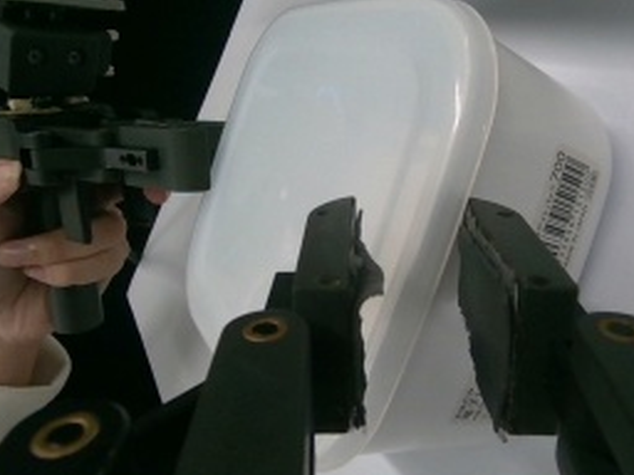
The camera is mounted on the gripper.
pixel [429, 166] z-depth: 8.9 cm
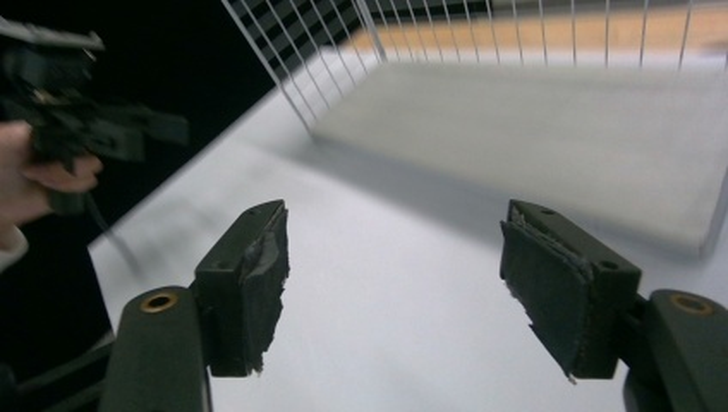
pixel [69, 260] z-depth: 112.2 cm
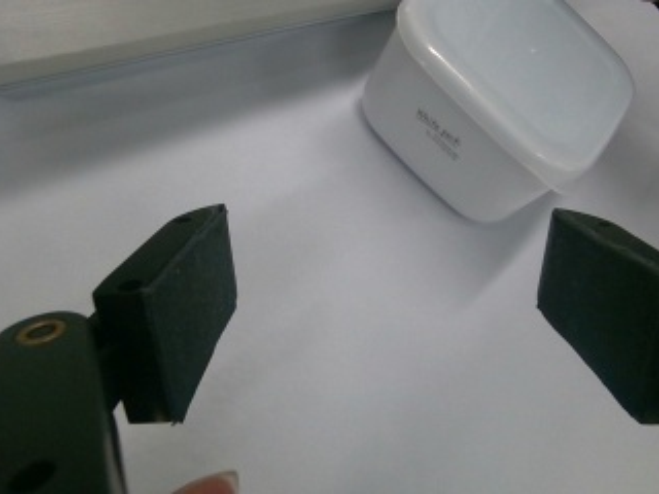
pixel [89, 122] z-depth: 19.2 cm
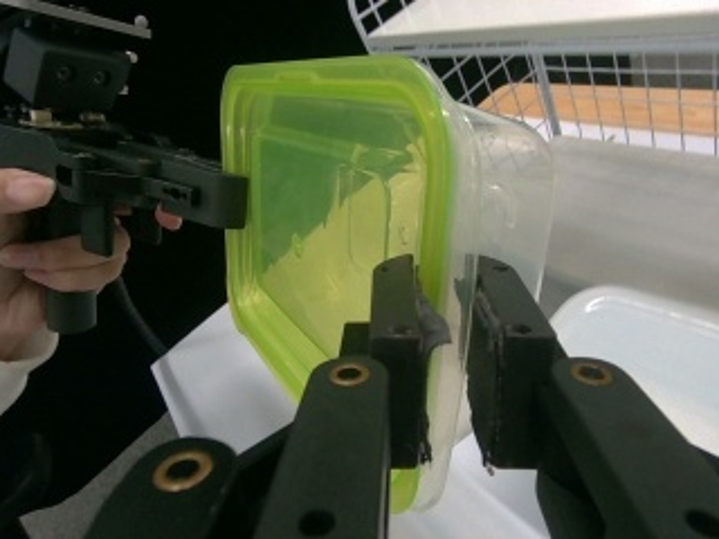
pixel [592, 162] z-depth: 42.6 cm
